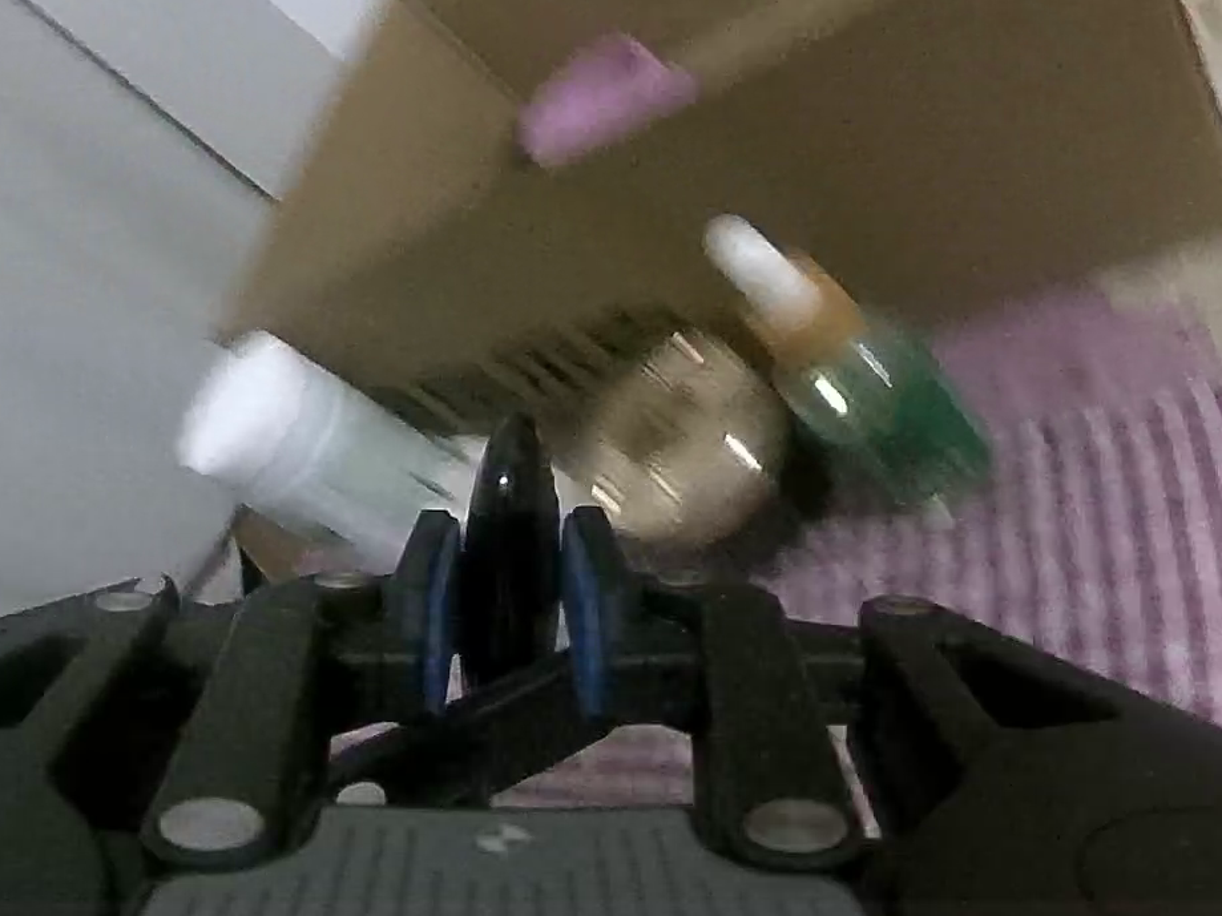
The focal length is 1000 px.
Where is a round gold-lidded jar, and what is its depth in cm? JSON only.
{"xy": [685, 443], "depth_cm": 25.1}
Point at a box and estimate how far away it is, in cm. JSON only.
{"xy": [755, 150], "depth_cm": 21.4}
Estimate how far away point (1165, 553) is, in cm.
18.7
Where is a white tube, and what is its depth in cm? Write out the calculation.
Location: (291, 450)
Endpoints: (288, 526), (360, 392)
Size in the image = sqrt((360 - 288)**2 + (526 - 392)**2) = 152 px
Actual size ~ 4.6 cm
Depth = focal length * actual size / size in the image = 1000 * 4.6 / 152 = 30.3 cm
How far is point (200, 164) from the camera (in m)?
1.285
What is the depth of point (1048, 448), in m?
0.223
